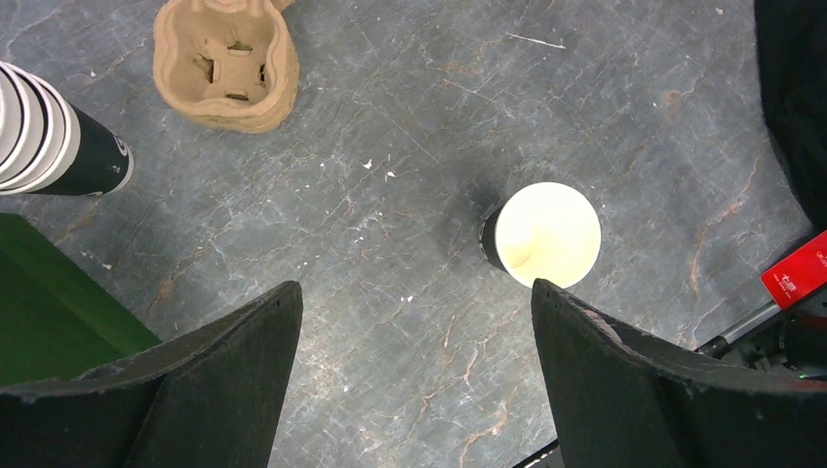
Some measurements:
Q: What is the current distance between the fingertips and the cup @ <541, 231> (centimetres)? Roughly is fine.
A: 24
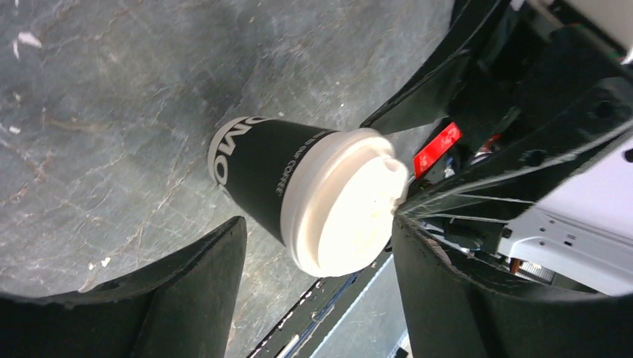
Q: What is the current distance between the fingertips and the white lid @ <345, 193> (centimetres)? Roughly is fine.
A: 2
